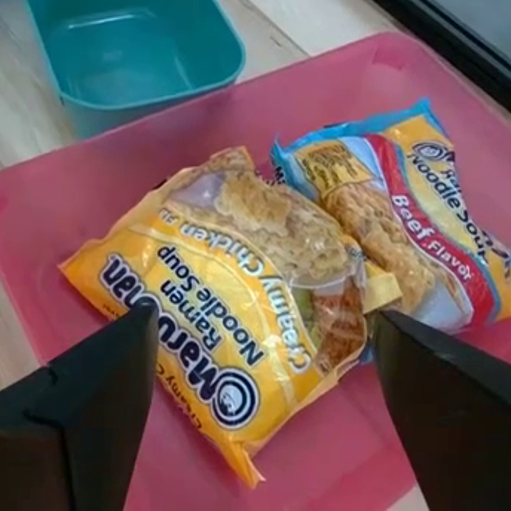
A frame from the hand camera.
Can you tell me whether the pink tray seen at (49, 205) or the yellow noodle packet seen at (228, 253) is farther from the gripper's fingertips? pink tray
Hey, is the teal bin seen at (141, 43) off to the right of your fingertips? (Y/N) N
Relative to the camera, is the pink tray seen at (49, 205) closer or farther than the teal bin seen at (141, 43)? closer
Direction in the image for moving the teal bin seen at (141, 43) to the pink tray seen at (49, 205)? Answer up or down. down
